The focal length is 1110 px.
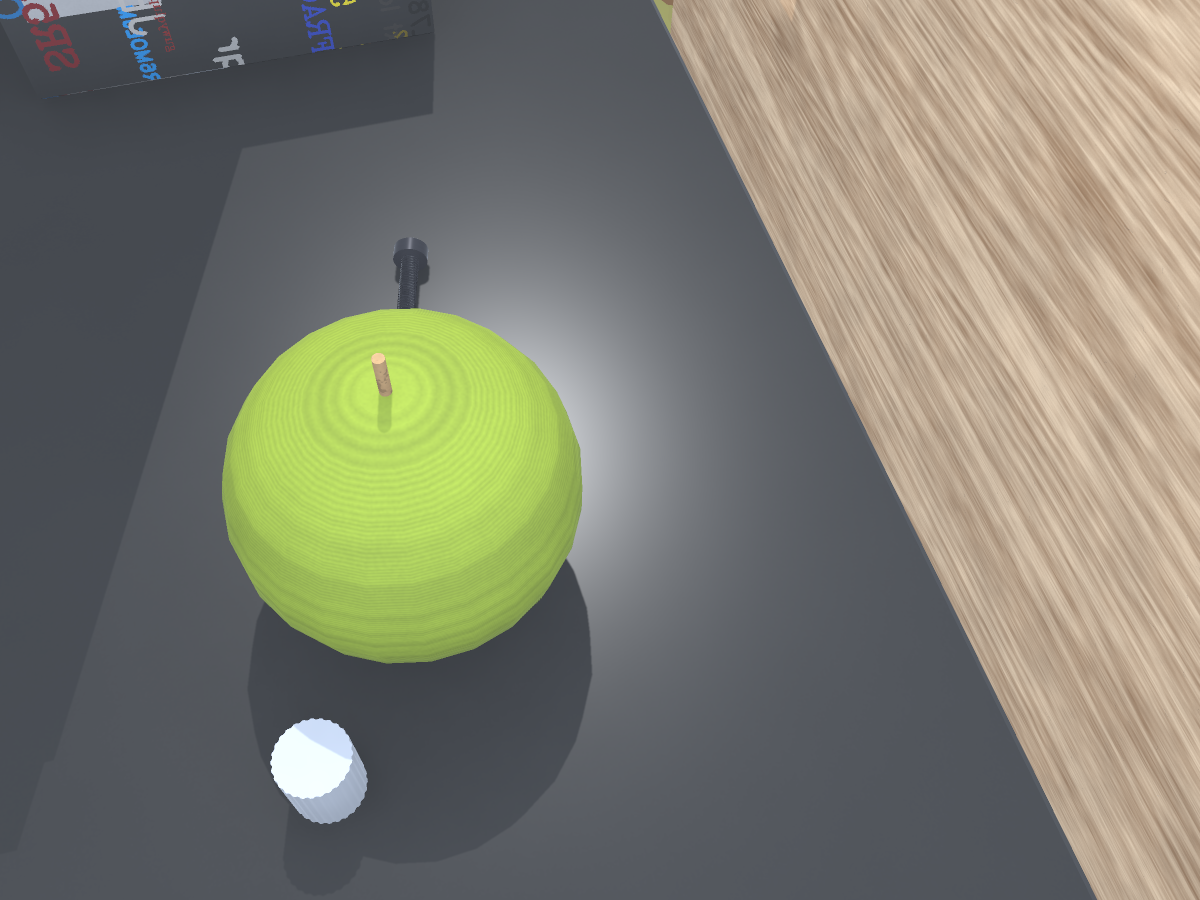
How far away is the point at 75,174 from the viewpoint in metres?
0.329

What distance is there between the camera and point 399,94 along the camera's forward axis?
352 millimetres

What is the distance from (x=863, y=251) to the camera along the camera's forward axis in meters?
1.081

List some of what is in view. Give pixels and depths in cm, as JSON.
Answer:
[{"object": "bolt", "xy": [409, 265], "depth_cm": 30.5}]

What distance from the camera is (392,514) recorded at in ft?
0.657

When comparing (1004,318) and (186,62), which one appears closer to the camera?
(186,62)

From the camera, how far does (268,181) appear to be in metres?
0.330

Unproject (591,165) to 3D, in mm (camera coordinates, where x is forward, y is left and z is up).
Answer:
(338, 3, 87)

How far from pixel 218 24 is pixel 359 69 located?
44mm

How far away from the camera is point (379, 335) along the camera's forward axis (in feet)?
0.711

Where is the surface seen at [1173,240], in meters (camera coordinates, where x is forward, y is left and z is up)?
(0.669, -0.347, 0.127)

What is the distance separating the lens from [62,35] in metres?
0.330

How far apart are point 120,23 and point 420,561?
8.92 inches

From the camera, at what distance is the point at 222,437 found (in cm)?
28.2

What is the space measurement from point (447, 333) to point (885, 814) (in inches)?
5.41

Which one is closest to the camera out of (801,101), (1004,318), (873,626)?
(873,626)

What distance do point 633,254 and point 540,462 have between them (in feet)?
0.400

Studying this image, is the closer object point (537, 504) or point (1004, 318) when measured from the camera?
point (537, 504)
